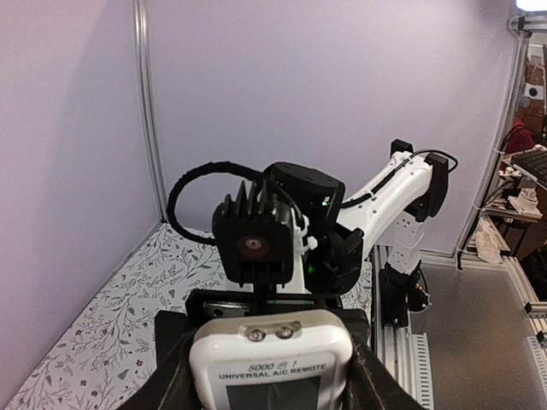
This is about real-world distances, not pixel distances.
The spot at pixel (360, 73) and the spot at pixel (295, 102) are 18.4 cm apart.
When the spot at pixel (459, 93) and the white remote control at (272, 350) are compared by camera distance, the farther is the spot at pixel (459, 93).
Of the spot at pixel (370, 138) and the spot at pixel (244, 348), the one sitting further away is the spot at pixel (370, 138).
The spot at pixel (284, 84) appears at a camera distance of 71.3 cm.
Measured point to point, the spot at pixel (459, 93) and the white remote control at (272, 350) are 77.8 cm apart.
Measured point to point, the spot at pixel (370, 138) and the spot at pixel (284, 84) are 26.5 cm apart.
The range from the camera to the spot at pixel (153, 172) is 92.3 cm.
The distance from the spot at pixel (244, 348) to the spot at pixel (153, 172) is 94.4 cm.
